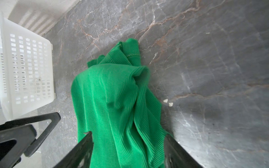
Input: What's the sideways correction so the jaws line up with the basket at 29,69?
Output: Left by 26.8 cm
Input: How far above or below the gripper's pointing line does the basket at 29,69 sit in the in-hand camera?
Output: Up by 0.5 cm
Input: How far is it, along the gripper's heading, from the fingertips to the basket at 29,69?
Output: About 18.5 cm
